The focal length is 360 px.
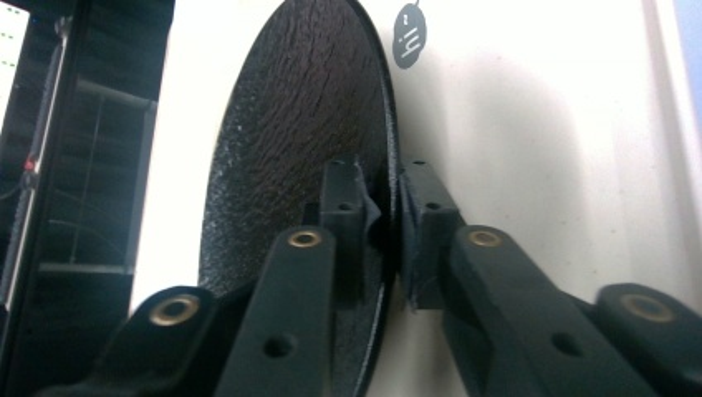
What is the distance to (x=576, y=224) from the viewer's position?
10.4cm

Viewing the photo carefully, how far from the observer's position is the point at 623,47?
102 millimetres

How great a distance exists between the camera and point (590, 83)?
10.7 centimetres

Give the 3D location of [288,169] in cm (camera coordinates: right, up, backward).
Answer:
(-3.4, 1.6, -19.5)

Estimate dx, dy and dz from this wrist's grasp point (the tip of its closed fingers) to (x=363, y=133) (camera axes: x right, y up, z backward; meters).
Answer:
(-0.005, 0.027, -0.024)

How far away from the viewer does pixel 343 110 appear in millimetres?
153

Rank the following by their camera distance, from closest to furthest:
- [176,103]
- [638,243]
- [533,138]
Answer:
[638,243] → [533,138] → [176,103]

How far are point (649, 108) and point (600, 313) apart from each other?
6.6 cm

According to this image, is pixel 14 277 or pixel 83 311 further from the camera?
pixel 83 311

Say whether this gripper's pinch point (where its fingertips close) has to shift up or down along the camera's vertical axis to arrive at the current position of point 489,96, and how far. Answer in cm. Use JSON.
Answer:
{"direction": "up", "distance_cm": 3.9}

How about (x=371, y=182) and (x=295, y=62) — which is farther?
(x=295, y=62)

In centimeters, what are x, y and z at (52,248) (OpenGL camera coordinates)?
(-110.5, -18.5, -131.7)

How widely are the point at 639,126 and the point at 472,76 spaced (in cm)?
5.8

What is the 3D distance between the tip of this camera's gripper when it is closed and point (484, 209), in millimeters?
35

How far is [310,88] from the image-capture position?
17.9cm

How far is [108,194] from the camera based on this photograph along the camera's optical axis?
4.896 feet

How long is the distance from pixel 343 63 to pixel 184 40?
1.237ft

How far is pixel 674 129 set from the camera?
0.091 m

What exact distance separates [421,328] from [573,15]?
114 mm

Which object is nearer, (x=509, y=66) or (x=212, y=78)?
(x=509, y=66)

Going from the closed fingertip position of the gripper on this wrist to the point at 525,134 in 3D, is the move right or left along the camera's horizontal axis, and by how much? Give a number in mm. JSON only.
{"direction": "right", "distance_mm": 48}

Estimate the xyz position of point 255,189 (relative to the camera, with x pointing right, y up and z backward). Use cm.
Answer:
(-5.8, 0.6, -22.0)

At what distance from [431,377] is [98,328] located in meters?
1.680

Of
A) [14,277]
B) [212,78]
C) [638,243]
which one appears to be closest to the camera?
[638,243]

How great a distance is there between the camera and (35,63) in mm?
934

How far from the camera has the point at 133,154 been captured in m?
1.551

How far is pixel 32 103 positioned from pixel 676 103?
1.295 metres
